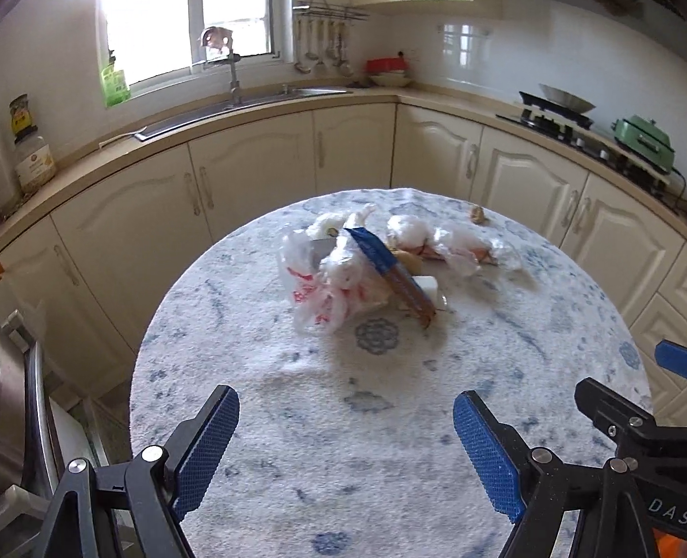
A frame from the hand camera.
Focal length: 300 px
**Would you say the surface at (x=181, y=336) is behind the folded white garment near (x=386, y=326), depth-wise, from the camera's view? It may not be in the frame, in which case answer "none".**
none

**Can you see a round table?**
Yes.

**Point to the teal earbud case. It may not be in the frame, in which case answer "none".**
none

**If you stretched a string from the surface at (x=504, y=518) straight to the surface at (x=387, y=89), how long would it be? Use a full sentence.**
The segment joining the surface at (x=504, y=518) and the surface at (x=387, y=89) has a length of 154.8 cm.

